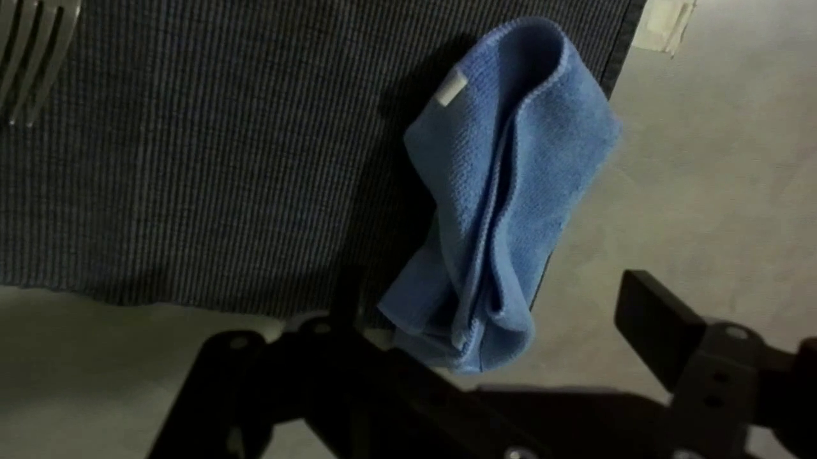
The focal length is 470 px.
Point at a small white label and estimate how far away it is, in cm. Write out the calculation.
Pixel: (452, 87)
Edges: (438, 101), (463, 74)
Span in the image = sqrt((463 - 438)^2 + (101 - 74)^2) = 37 px
Actual span ≈ 1.5 cm
Depth = focal length * actual span / span in the image = 470 * 1.5 / 37 = 19.1 cm
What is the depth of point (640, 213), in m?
0.281
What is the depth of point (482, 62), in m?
0.192
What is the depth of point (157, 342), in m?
0.241
